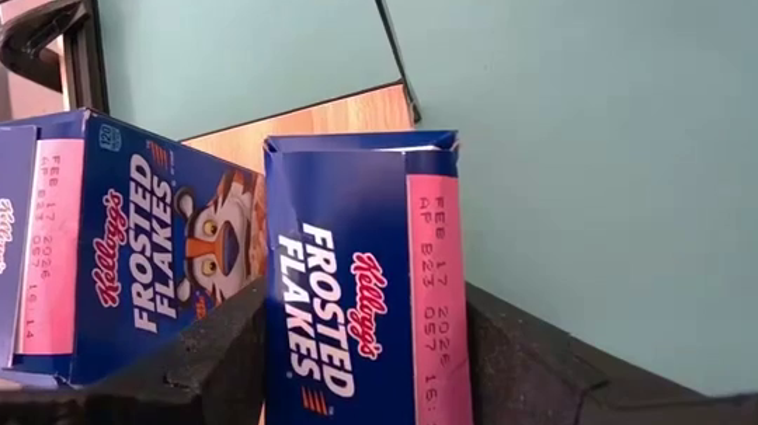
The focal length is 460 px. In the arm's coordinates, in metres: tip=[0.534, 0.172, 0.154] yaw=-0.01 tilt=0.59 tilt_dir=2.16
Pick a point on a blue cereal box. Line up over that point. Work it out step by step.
Blue cereal box: pixel (368, 379)
Going straight down, the gripper lands at: (360, 296)
Error right in the picture ~ 0.008 m
Error up in the picture ~ -0.014 m
Picture right, in the arm's axes = (cos(yaw), sin(yaw)) = (cos(-0.01), sin(-0.01)) = (1.000, -0.010)
Picture up, in the arm's axes = (-sin(yaw), cos(yaw)) = (0.010, 1.000)
Move = error right * picture right + error up * picture up = 0.008 * (1.000, -0.010) + (-0.014) * (0.010, 1.000) = (0.008, -0.014) m
Target = tip + move = (0.534, 0.172) + (0.008, -0.014) = (0.542, 0.158) m
Distance to move = sqrt(0.008**2 + (-0.014)**2) = 0.016 m
Already lined up (within 0.02 m)? 0.016 < 0.02, so yes
